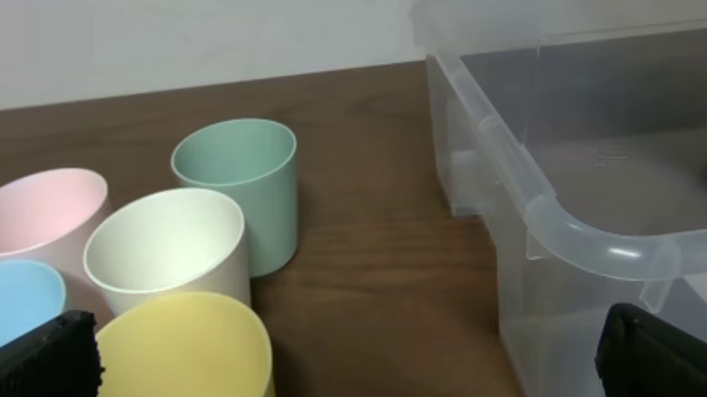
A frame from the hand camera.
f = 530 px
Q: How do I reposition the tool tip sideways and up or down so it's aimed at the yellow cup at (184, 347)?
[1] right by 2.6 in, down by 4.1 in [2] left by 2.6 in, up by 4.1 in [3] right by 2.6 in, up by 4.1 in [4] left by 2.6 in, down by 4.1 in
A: 4
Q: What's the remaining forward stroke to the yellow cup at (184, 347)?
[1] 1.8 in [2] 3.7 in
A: 2
